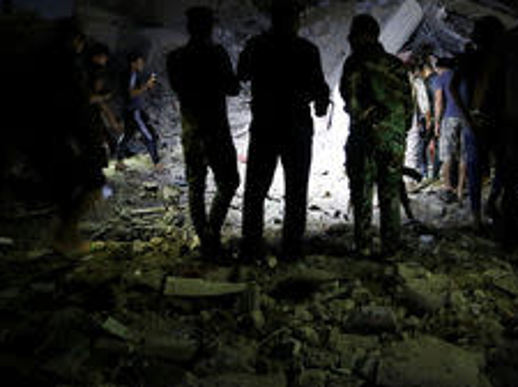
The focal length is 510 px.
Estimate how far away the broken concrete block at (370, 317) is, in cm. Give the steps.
Edges: (343, 324), (396, 324)
Physical size ≈ 31.0 cm
Apparent size = 396 − 343 = 53 px
Distance from the camera = focal length × physical size ÷ apparent size = 510 × 31.0 ÷ 53 = 298.3 cm
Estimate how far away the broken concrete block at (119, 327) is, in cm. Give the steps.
Edges: (103, 319), (137, 342)
Physical size ≈ 21.6 cm
Apparent size = √((137 − 103)² + (342 − 319)²) = 41 px
Distance from the camera = focal length × physical size ÷ apparent size = 510 × 21.6 ÷ 41 = 268.7 cm
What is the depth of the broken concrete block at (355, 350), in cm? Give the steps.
Edges: (329, 347), (380, 347)
Physical size ≈ 28.2 cm
Apparent size = 380 − 329 = 51 px
Distance from the camera = focal length × physical size ÷ apparent size = 510 × 28.2 ÷ 51 = 282.0 cm
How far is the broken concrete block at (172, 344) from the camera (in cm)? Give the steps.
Edges: (140, 346), (197, 346)
Physical size ≈ 29.5 cm
Apparent size = 197 − 140 = 57 px
Distance from the camera = focal length × physical size ÷ apparent size = 510 × 29.5 ÷ 57 = 263.9 cm
